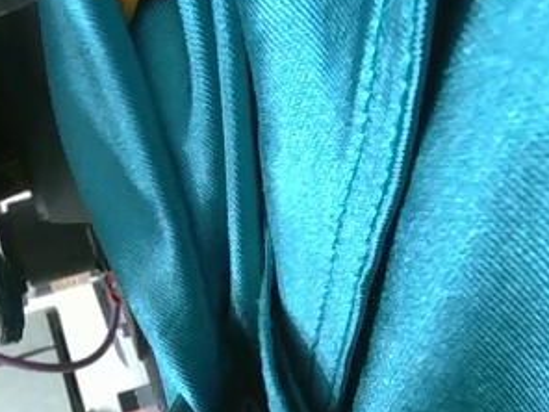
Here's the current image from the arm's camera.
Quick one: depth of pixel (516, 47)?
3 inches, roughly.
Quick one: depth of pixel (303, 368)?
5 inches, roughly.
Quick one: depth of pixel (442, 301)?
4 inches, roughly.
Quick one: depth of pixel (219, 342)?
5 inches, roughly.
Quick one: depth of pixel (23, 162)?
8 inches, roughly.
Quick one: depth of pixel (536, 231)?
3 inches, roughly.
